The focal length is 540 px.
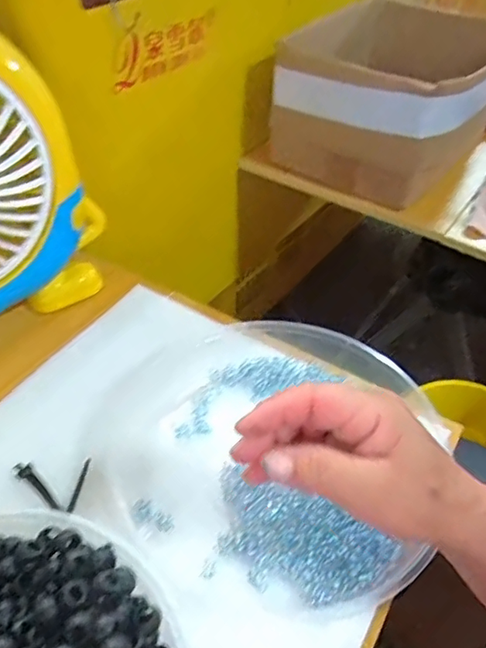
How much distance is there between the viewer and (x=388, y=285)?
108.4 centimetres

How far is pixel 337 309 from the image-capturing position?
116.6 centimetres

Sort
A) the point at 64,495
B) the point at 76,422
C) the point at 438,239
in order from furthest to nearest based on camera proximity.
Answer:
1. the point at 438,239
2. the point at 76,422
3. the point at 64,495

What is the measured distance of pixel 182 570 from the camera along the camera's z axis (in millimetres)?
337

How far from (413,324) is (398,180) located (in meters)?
0.52

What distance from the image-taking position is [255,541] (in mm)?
354

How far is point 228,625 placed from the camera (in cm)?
31.7

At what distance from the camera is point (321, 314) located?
1196 millimetres

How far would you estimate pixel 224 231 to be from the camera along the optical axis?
36.14 inches

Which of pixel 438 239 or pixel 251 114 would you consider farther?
pixel 251 114

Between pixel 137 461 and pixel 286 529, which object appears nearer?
pixel 286 529

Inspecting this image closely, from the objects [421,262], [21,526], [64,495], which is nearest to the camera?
[21,526]

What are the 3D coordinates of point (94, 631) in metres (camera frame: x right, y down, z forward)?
(-0.075, 0.155, 0.274)

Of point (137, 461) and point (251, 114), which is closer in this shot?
point (137, 461)

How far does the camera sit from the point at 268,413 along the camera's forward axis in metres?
0.26

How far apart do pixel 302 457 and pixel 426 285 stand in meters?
0.88

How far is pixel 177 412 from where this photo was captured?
430 mm

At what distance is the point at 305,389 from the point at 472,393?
49.3 centimetres

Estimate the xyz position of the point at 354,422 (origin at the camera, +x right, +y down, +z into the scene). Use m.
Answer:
(0.052, 0.046, 0.252)

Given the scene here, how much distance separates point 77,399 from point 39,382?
0.04 meters

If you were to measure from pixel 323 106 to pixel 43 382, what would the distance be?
47.0cm

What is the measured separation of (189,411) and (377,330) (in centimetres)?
81.8

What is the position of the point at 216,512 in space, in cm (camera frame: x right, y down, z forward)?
(-1.8, 12.9, 36.9)
